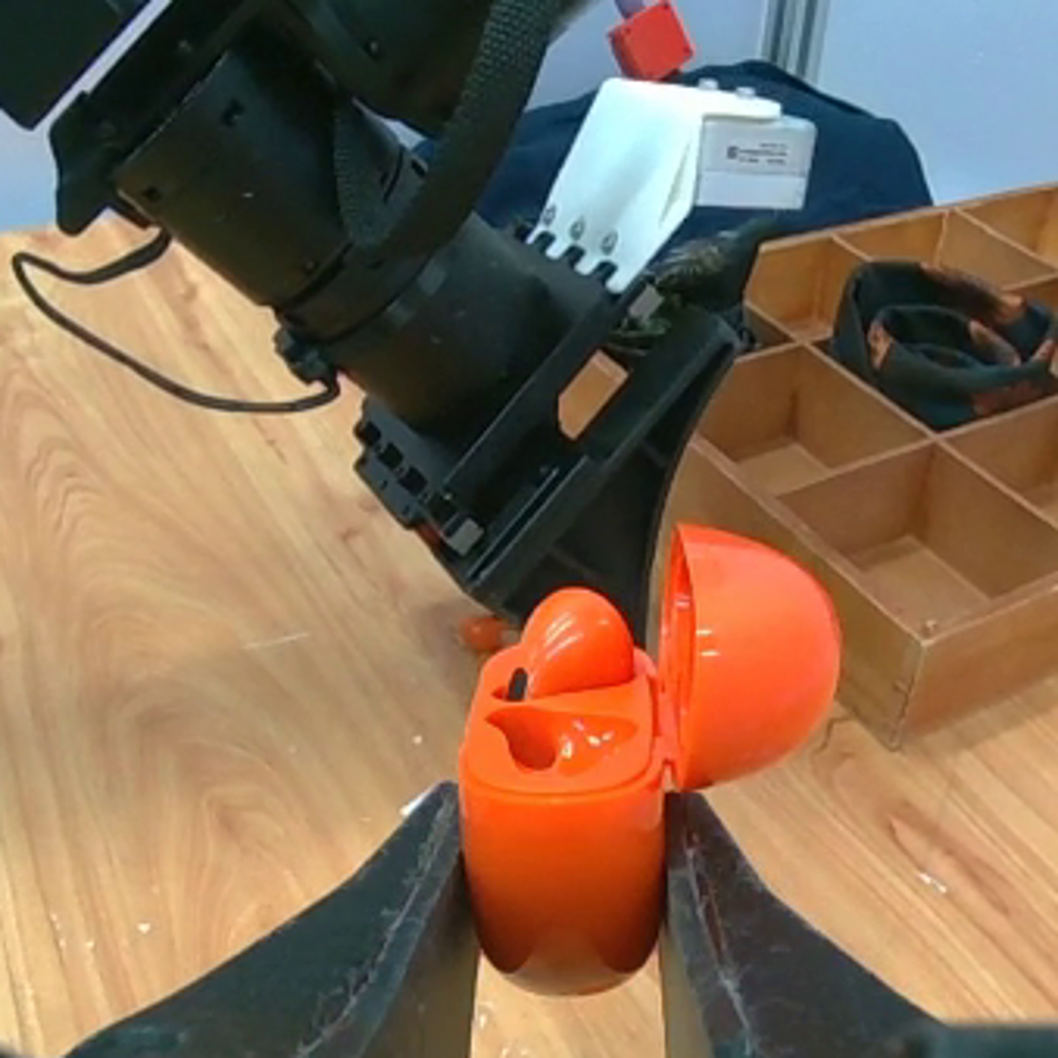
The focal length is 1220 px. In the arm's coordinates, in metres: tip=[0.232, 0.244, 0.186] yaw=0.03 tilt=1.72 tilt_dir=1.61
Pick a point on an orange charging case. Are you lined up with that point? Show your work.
Orange charging case: pixel (588, 728)
Spot straight below the gripper: (571, 819)
Error right in the image ≈ 0.000 m
Error up in the image ≈ -0.008 m (as if seen from straight overhead; perspective puts the point's pixel above the landing spot)
Image right, in the arm's axes = (cos(yaw), sin(yaw)) = (cos(0.03), sin(0.03)) = (1.000, 0.030)
Image up, in the arm's axes = (-sin(yaw), cos(yaw)) = (-0.030, 1.000)
Move = error right * image right + error up * image up = 0.000 * (1.000, 0.030) + (-0.008) * (-0.030, 1.000) = (0.000, -0.008) m
Target = tip + move = (0.232, 0.244) + (0.000, -0.008) = (0.232, 0.236) m
Distance to move = sqrt(0.000^2 + (-0.008)^2) = 0.008 m
Lined up (within 0.02 m)? 0.008 < 0.02, so yes
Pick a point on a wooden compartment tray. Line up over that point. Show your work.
Wooden compartment tray: pixel (990, 550)
Spot straight below the gripper: (571, 819)
Error right in the image ≈ 0.160 m
Error up in the image ≈ 0.276 m
Image right, in the arm's axes = (cos(yaw), sin(yaw)) = (cos(0.03), sin(0.03)) = (1.000, 0.030)
Image up, in the arm's axes = (-sin(yaw), cos(yaw)) = (-0.030, 1.000)
Move = error right * image right + error up * image up = 0.160 * (1.000, 0.030) + 0.276 * (-0.030, 1.000) = (0.152, 0.281) m
Target = tip + move = (0.232, 0.244) + (0.152, 0.281) = (0.384, 0.525) m
Distance to move = sqrt(0.152^2 + 0.281^2) = 0.319 m
Lined up before moving (within 0.02 m)? 0.319 >= 0.02, so no
